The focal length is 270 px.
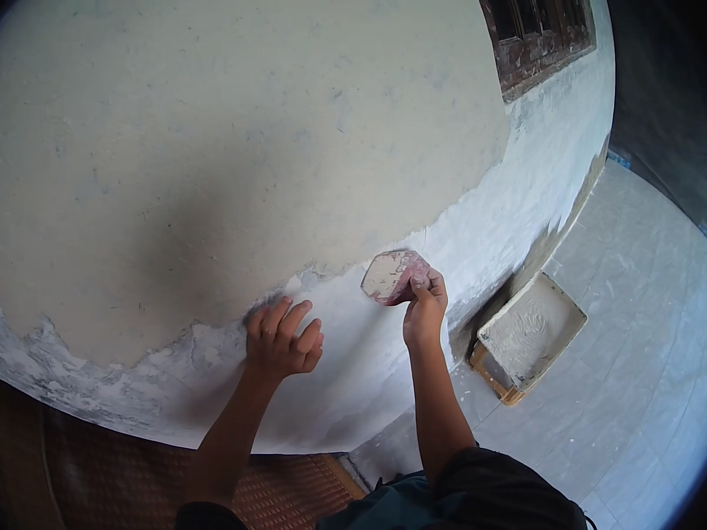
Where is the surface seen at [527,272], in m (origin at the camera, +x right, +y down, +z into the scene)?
(0.822, 0.029, 1.086)

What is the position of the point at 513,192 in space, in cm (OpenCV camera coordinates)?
(39.1, -17.6, 56.0)

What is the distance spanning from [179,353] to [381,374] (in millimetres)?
554

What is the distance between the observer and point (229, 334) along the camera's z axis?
32.1cm

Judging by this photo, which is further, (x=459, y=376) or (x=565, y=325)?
(x=459, y=376)

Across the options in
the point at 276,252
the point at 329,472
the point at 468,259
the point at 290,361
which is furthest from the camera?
the point at 329,472

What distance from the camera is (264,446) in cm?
60.9

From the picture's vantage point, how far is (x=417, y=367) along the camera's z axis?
0.386m

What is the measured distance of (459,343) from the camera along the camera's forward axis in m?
1.020

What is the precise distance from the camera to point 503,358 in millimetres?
779

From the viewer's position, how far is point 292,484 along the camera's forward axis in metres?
0.737

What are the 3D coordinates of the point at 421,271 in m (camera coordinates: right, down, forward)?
(0.110, 0.011, 0.434)

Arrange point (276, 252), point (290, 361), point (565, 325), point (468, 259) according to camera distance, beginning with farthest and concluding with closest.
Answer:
point (565, 325) > point (468, 259) > point (290, 361) > point (276, 252)

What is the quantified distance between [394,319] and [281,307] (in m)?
0.306

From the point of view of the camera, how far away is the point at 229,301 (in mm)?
294

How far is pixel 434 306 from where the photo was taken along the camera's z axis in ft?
1.257

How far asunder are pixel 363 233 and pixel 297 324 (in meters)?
0.146

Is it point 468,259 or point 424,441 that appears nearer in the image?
point 424,441

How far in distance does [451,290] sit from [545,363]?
52.4cm

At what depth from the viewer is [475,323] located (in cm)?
99.5

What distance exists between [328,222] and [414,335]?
0.209 meters

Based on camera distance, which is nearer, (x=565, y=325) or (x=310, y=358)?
(x=310, y=358)

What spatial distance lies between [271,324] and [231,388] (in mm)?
192
